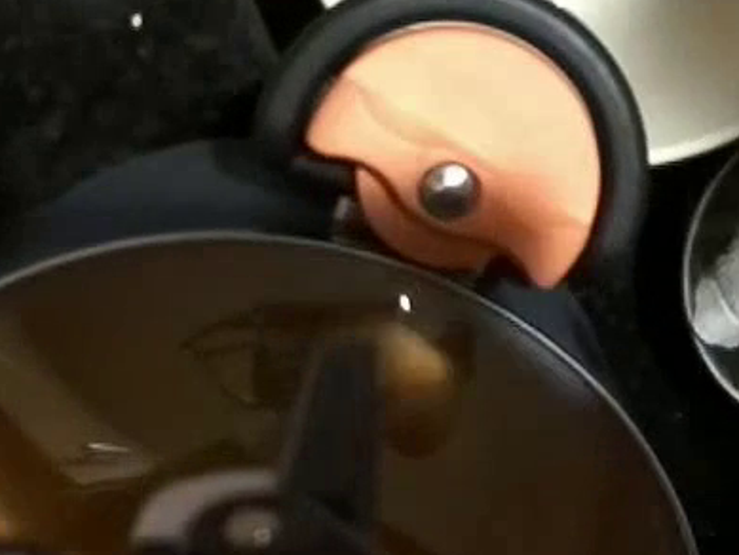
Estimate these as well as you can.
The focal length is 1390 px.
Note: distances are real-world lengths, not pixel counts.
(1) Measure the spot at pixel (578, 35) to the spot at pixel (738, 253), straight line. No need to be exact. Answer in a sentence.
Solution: The spot at pixel (578, 35) and the spot at pixel (738, 253) sit about 15cm from each other.
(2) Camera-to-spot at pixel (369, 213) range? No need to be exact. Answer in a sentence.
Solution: The camera sees the spot at pixel (369, 213) at a depth of 29cm.
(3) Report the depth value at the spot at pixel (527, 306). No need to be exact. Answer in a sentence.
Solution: The distance from the camera to the spot at pixel (527, 306) is 30cm.
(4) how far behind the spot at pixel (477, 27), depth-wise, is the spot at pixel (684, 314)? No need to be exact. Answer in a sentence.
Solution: Behind the spot at pixel (477, 27), at a greater camera distance, sits the spot at pixel (684, 314), by 17cm.
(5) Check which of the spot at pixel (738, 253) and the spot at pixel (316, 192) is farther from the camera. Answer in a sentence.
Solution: Of the spot at pixel (738, 253) and the spot at pixel (316, 192), the more distant from the viewpoint is the spot at pixel (738, 253).
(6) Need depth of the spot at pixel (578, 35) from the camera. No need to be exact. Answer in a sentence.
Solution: From the viewpoint of this photo, the spot at pixel (578, 35) is 28cm away.
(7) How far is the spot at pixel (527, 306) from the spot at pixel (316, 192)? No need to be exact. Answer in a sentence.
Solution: The segment joining the spot at pixel (527, 306) and the spot at pixel (316, 192) has a length of 5cm.
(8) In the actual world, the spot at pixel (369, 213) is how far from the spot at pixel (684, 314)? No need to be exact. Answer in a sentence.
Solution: A straight line from the spot at pixel (369, 213) to the spot at pixel (684, 314) would be 19cm long.
